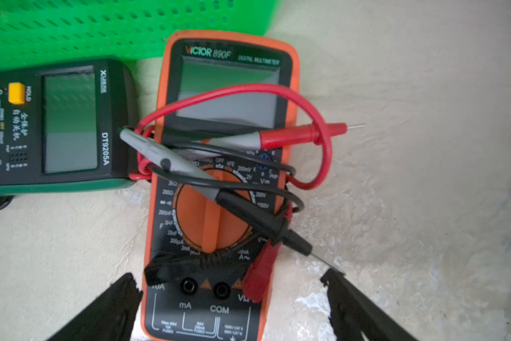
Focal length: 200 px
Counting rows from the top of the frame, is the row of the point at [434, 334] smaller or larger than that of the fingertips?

larger

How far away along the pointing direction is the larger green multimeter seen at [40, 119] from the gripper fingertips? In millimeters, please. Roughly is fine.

72 mm

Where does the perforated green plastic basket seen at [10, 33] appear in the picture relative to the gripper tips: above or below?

above

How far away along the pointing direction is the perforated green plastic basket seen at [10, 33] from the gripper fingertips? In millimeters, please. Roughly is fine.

78 mm

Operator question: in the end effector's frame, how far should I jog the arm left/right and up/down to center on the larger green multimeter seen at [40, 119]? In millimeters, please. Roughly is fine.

132 mm to the left / 59 mm up

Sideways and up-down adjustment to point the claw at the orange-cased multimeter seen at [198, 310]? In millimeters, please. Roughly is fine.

19 mm to the left / 26 mm down

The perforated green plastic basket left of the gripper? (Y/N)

Y

